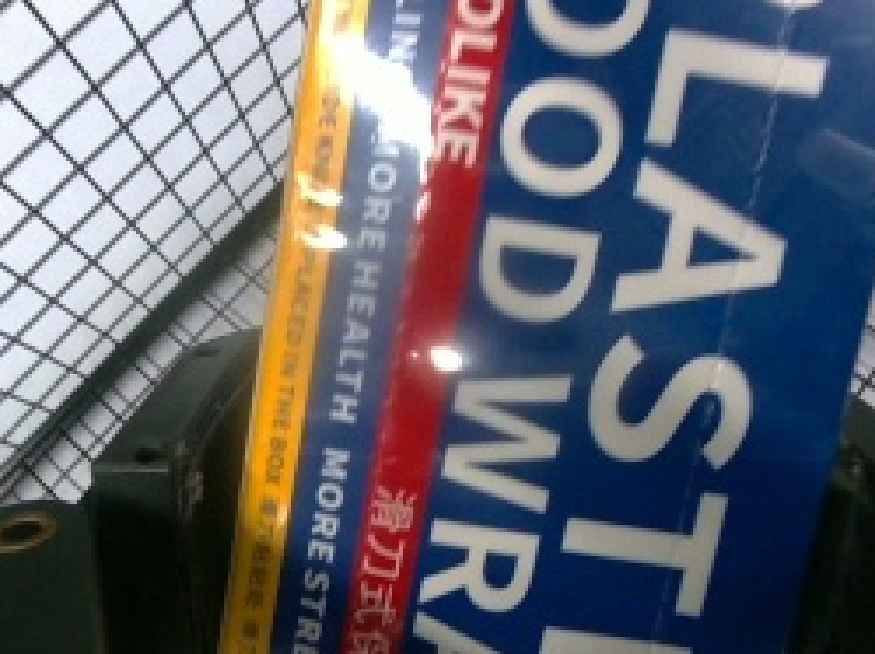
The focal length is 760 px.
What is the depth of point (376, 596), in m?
0.06
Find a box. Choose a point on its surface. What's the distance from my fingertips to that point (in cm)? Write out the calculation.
Where the fingertips would meet: at (468, 397), depth: about 11.2 cm
Box: at (607, 110), depth: about 5.7 cm
Ahead = object depth - fingertip depth = 5.7 - 11.2 = -5.5 cm
Right of the fingertips: about 0.6 cm
Down from the fingertips: about -2.5 cm
Total distance = sqrt(ahead^2 + right^2 + down^2) = sqrt((-5.5)^2 + 0.6^2 + (-2.5)^2) = 6.1 cm
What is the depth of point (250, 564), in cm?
6.4
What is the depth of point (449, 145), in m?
0.06
